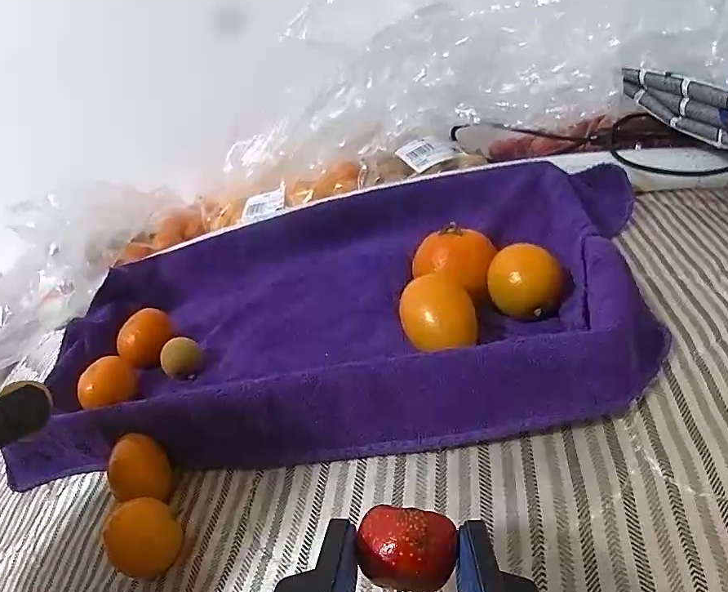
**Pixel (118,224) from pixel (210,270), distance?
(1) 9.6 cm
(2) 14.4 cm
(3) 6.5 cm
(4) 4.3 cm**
(2) 14.4 cm

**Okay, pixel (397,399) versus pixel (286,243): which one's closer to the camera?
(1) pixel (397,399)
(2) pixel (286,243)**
(1) pixel (397,399)

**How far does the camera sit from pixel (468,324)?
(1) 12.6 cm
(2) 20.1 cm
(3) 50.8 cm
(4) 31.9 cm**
(2) 20.1 cm

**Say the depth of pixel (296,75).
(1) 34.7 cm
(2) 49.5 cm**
(2) 49.5 cm

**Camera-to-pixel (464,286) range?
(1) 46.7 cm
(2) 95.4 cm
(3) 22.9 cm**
(3) 22.9 cm

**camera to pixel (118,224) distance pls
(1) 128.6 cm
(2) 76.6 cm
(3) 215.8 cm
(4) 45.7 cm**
(4) 45.7 cm

